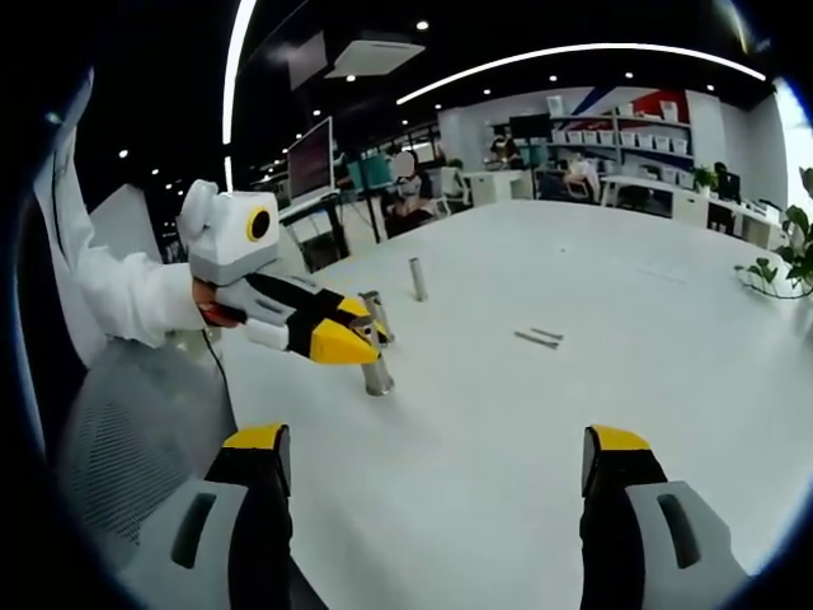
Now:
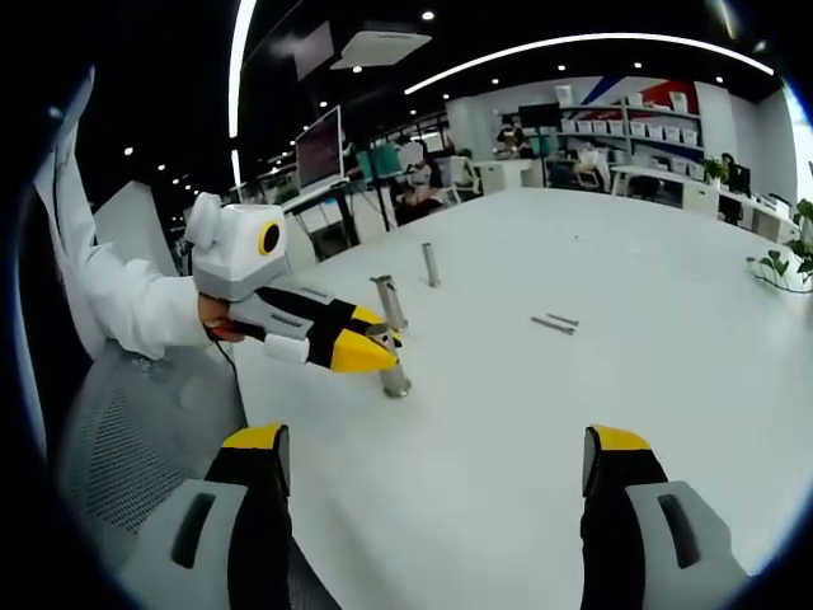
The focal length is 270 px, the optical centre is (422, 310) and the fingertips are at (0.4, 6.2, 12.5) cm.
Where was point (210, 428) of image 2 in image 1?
[201, 435]
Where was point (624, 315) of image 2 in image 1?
[610, 327]
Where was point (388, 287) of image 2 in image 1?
[375, 303]
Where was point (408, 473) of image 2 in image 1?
[395, 472]
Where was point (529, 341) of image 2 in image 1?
[514, 352]
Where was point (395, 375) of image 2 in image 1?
[378, 372]
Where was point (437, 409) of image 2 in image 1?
[424, 413]
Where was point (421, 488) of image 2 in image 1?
[407, 487]
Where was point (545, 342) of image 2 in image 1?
[530, 353]
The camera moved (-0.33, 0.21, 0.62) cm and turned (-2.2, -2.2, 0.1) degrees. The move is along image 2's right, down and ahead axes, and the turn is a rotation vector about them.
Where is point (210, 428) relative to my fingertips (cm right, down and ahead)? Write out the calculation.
Match in image 1: (201, 435)
Lens distortion: too large to triangulate
Estimated depth: about 18.7 cm
Right of the camera: about -21.2 cm
Down from the camera: about 11.8 cm
Offset = (right, down, depth) - fingertips = (-21.2, 11.8, 18.7) - (0.4, 6.2, 12.5) = (-21.6, 5.6, 6.2) cm
If I closed now, would that point be between the fingertips? no
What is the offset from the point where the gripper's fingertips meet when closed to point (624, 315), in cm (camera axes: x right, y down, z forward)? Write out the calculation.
Match in image 1: (610, 327)
Lens distortion: too large to triangulate
Estimated depth: about 24.1 cm
Right of the camera: about 22.6 cm
Down from the camera: about 0.5 cm
Offset = (right, down, depth) - fingertips = (22.6, 0.5, 24.1) - (0.4, 6.2, 12.5) = (22.2, -5.7, 11.6) cm
If I closed now, would that point be between the fingertips? no
